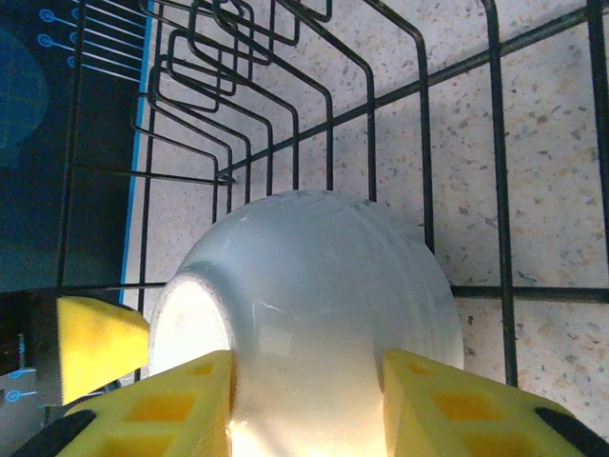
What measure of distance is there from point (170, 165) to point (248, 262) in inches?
14.86

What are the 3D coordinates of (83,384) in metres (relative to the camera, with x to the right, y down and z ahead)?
(-0.118, 0.081, 0.196)

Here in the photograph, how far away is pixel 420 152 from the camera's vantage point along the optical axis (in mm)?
165

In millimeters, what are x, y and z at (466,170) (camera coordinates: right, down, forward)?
(64, -24, 147)

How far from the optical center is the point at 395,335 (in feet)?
0.319

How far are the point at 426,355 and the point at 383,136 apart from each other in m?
0.114

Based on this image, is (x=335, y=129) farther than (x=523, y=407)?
Yes

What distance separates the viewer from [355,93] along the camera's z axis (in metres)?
0.200

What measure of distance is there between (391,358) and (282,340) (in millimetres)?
26

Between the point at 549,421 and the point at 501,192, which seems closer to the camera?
the point at 549,421

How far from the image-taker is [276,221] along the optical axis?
111 millimetres

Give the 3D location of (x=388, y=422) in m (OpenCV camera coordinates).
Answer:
(0.019, 0.043, 0.085)

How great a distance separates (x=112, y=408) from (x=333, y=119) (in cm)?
18.2

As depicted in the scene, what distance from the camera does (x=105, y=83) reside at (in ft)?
1.979

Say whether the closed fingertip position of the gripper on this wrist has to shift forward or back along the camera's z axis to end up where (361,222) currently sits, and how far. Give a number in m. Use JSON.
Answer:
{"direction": "forward", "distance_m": 0.020}

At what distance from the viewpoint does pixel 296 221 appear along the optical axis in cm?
11.1

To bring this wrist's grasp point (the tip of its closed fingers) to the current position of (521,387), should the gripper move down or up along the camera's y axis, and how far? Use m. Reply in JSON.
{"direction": "down", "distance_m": 0.018}

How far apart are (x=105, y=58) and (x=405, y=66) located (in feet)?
1.974

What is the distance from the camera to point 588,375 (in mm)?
111

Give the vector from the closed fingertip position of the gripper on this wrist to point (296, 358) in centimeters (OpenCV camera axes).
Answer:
(-0.4, -0.4, -0.2)

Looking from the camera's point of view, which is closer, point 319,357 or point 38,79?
point 319,357

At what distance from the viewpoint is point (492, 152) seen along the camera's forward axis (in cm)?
13.9

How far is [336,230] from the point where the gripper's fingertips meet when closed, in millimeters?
39

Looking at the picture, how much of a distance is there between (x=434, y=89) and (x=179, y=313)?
137 millimetres

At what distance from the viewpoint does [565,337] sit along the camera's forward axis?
11.6cm

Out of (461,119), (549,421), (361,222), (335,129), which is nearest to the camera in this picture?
(549,421)

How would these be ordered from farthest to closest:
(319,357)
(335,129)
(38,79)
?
(38,79) > (335,129) > (319,357)
